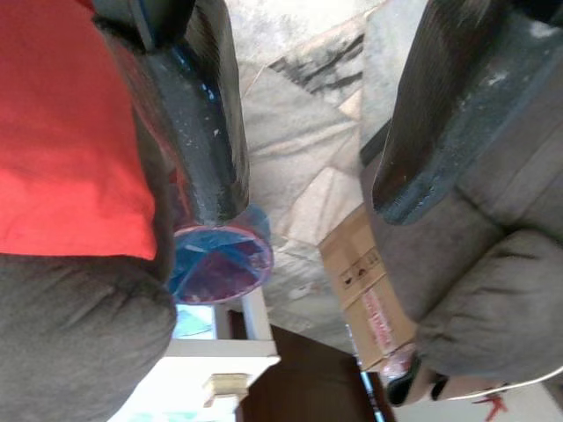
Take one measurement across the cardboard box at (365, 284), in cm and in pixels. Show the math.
True size ≈ 41.4 cm
Edge pixels: (342, 221), (390, 353)
Size in the image = sqrt((390 - 342)^2 + (353 - 221)^2) = 140 px
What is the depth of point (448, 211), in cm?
63.8
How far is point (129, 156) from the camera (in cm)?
30.4
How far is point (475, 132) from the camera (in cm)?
6.1
